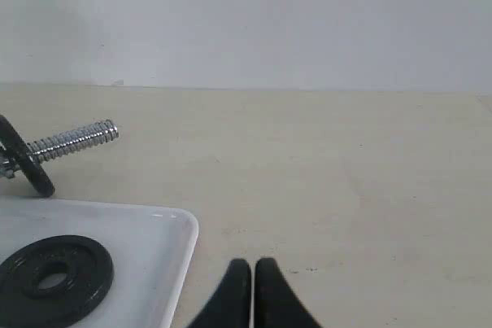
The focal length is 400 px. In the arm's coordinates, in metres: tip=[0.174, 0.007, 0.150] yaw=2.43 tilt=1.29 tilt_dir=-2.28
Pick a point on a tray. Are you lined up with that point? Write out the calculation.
Tray: at (155, 269)
Spot straight below the gripper: below the image
Offset right in the image ≈ -0.083 m
Offset up in the image ≈ 0.145 m
Image right, in the arm's axes = (cos(yaw), sin(yaw)) = (cos(2.43), sin(2.43)) = (-0.757, 0.653)
Image up, in the arm's axes = (-sin(yaw), cos(yaw)) = (-0.653, -0.757)
Move = offset right × image right + offset up × image up = -0.083 × (-0.757, 0.653) + 0.145 × (-0.653, -0.757) = (-0.032, -0.164) m
Target = tip + move = (0.174, 0.007) + (-0.032, -0.164) = (0.142, -0.157) m
Distance to move = √((-0.032)² + (-0.164)²) = 0.167 m
Lined up (within 0.02 m)? 0.167 ≥ 0.02, so no
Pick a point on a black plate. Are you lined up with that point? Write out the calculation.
Black plate: at (51, 283)
Spot straight below the gripper: below the image
Offset right in the image ≈ -0.163 m
Offset up in the image ≈ 0.132 m
Image right, in the arm's axes = (cos(yaw), sin(yaw)) = (cos(2.43), sin(2.43)) = (-0.757, 0.653)
Image up, in the arm's axes = (-sin(yaw), cos(yaw)) = (-0.653, -0.757)
Move = offset right × image right + offset up × image up = -0.163 × (-0.757, 0.653) + 0.132 × (-0.653, -0.757) = (0.037, -0.206) m
Target = tip + move = (0.174, 0.007) + (0.037, -0.206) = (0.211, -0.199) m
Distance to move = √(0.037² + (-0.206)²) = 0.209 m
Lined up (within 0.02 m)? 0.209 ≥ 0.02, so no
